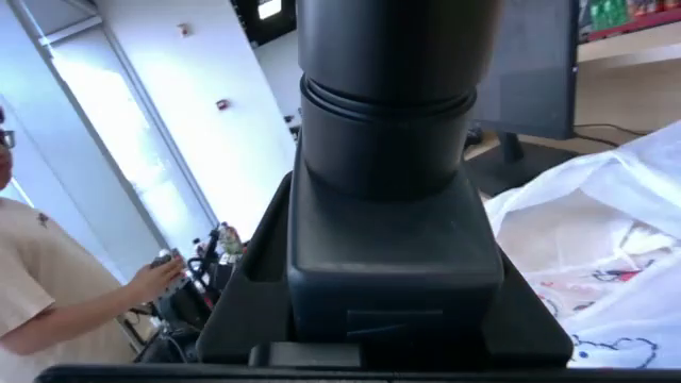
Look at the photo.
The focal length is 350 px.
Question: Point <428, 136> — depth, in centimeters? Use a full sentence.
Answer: The distance from the camera to point <428, 136> is 6.5 centimeters.

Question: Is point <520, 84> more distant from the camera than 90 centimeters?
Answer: nope

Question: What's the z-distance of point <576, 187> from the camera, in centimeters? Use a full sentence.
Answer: From the lens, point <576, 187> is about 47.3 centimeters away.

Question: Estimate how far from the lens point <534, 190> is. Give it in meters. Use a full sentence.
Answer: The distance between the lens and point <534, 190> is 0.474 meters.

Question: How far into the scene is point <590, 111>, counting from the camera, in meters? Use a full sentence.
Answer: From where the picture was taken, point <590, 111> is about 0.720 meters away.

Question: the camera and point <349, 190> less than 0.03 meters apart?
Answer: nope

